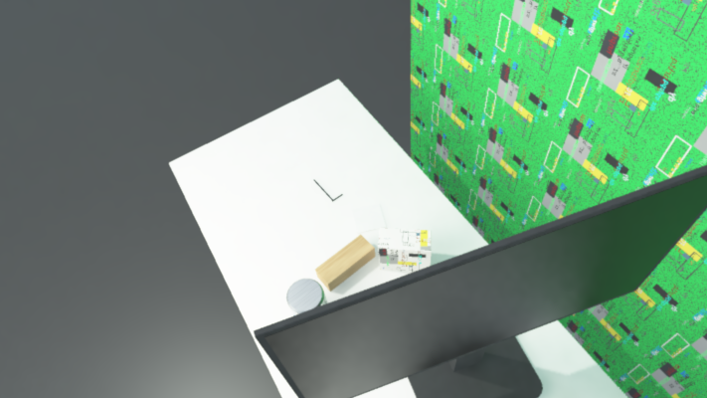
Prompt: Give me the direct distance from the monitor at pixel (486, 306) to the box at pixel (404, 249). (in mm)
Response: 331 mm

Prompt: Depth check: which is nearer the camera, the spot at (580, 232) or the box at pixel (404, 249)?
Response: the spot at (580, 232)

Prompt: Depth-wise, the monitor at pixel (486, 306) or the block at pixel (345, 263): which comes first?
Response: the monitor

